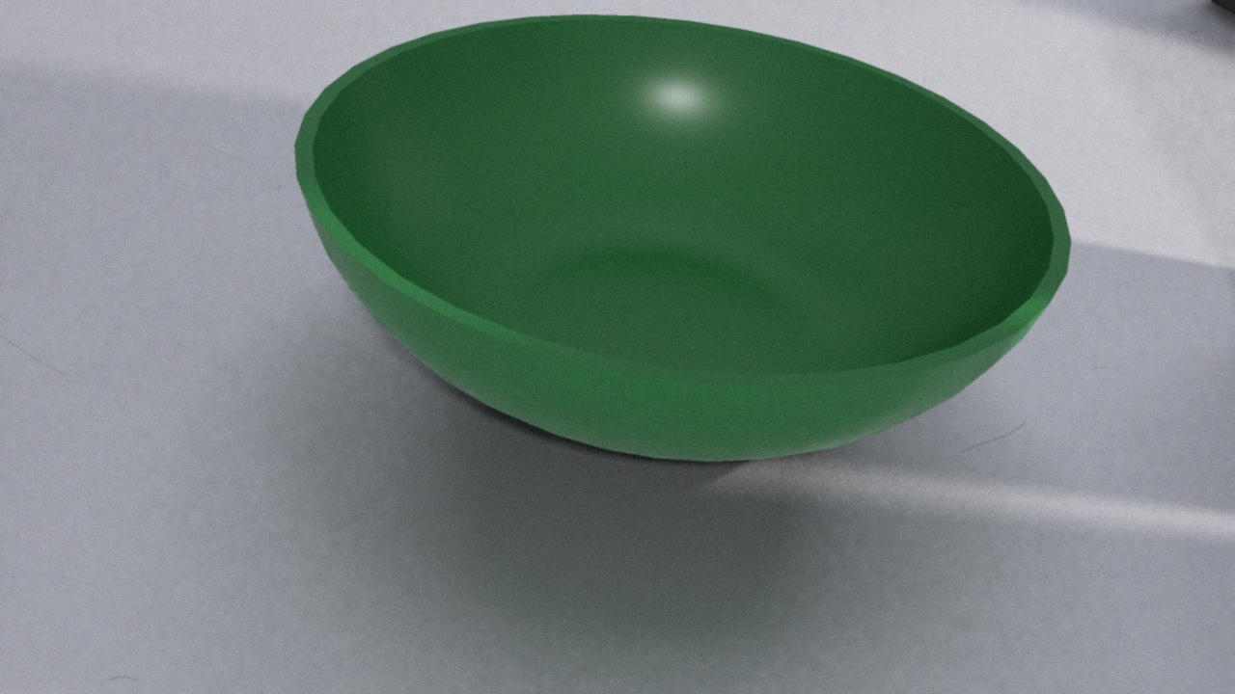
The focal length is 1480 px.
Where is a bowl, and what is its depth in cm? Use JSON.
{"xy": [677, 230], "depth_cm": 31.5}
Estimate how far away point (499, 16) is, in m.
0.415
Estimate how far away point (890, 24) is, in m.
0.444
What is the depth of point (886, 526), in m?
0.248
